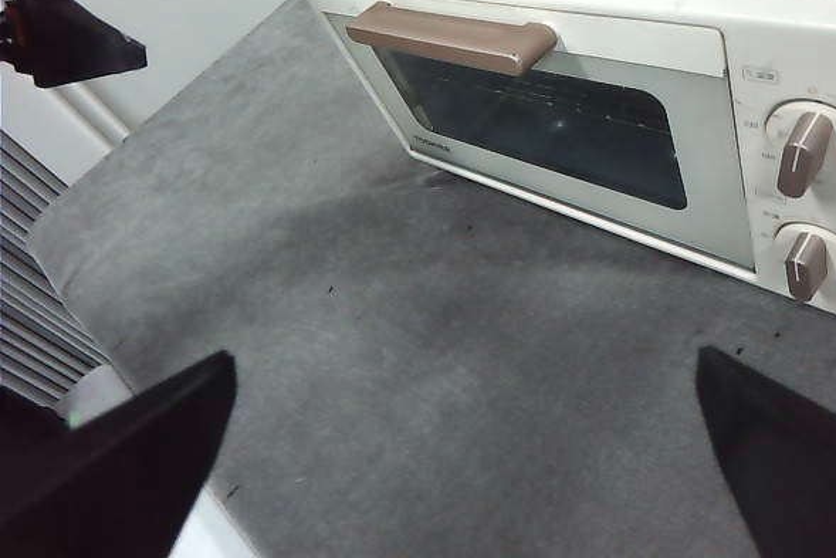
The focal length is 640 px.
How far apart sideways are the gripper tips and the handle at (x=487, y=46), and in what direction? A rough figure will do. Answer: 0.01 meters to the right
Moving forward 0.48 meters along where it's aimed, does the hand stay short of the handle at (x=487, y=46)? Answer: no
